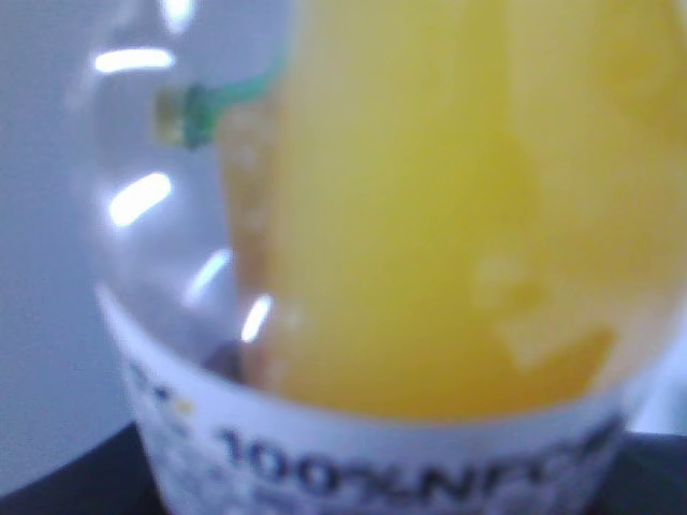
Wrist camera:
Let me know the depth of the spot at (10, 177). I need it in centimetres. 26.5 centimetres
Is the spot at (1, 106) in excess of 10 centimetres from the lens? yes
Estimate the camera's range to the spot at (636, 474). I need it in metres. 0.072 metres
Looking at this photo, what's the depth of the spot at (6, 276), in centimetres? 26.4 centimetres
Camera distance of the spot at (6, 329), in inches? 10.5 inches
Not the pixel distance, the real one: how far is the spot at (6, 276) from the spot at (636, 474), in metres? 0.284 metres
